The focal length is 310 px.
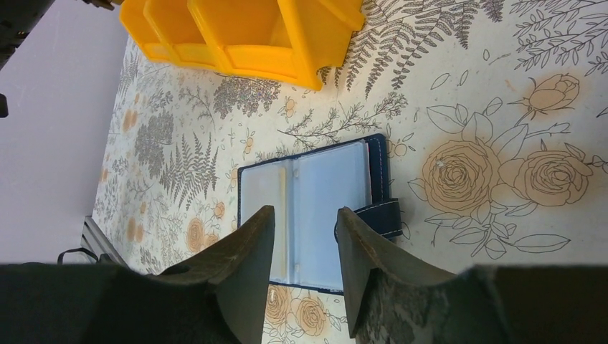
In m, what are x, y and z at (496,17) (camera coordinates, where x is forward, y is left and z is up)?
(0.166, -0.102, 0.085)

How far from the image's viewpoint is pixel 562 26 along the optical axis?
14.6cm

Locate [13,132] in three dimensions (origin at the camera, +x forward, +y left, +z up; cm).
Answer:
(60.4, 57.7, 8.6)

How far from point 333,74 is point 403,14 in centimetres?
6.4

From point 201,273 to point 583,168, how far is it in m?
0.161

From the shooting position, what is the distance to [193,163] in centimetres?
38.4

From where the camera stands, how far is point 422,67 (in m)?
0.191

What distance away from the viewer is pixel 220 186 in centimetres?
33.3

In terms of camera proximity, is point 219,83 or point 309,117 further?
point 219,83

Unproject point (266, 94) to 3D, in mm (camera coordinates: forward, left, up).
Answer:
(298, 39, 78)

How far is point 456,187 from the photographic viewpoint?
0.555 feet

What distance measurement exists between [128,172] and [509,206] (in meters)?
0.577

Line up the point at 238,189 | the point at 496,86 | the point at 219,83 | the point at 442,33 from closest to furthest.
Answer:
1. the point at 496,86
2. the point at 442,33
3. the point at 238,189
4. the point at 219,83

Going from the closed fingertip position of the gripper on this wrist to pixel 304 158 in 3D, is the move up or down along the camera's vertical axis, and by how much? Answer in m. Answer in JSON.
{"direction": "up", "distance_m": 0.032}

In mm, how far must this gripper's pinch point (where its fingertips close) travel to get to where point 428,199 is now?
77

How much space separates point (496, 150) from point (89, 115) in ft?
2.592

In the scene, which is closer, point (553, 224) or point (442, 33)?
point (553, 224)

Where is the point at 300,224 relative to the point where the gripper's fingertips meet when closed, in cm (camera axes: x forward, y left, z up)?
(8.5, 0.4, -1.9)

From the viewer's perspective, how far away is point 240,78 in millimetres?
333

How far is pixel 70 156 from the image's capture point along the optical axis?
673 millimetres

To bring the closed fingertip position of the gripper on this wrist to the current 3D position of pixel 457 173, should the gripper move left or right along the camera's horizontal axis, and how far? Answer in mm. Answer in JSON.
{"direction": "right", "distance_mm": 83}

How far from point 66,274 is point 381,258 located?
2.70 inches

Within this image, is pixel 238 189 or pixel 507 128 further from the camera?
pixel 238 189

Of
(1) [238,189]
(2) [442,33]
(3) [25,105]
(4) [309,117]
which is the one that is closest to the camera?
(2) [442,33]

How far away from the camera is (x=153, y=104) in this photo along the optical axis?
1.654 ft

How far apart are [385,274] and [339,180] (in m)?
0.145

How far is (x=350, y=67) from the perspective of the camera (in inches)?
9.09
